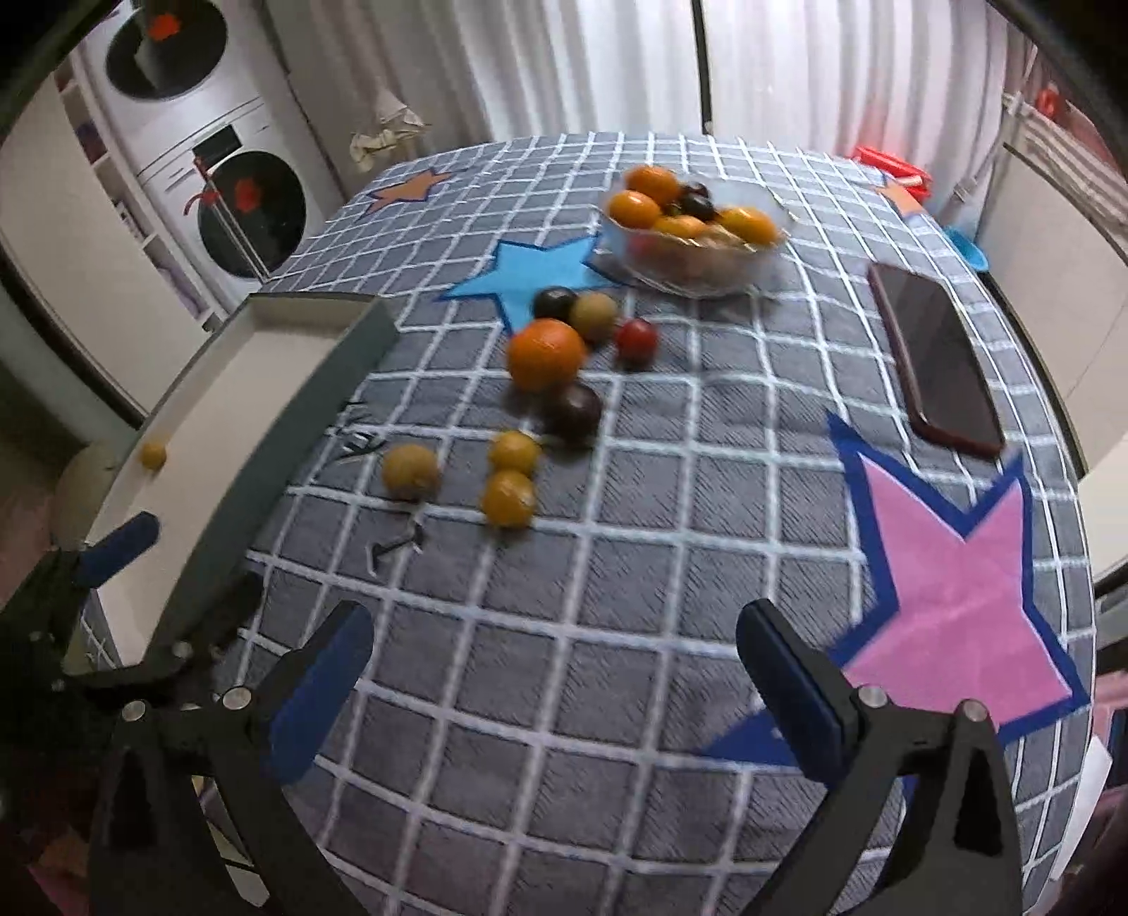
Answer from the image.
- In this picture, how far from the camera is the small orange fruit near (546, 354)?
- 19.5cm
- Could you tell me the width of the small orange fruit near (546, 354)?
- 3.7cm
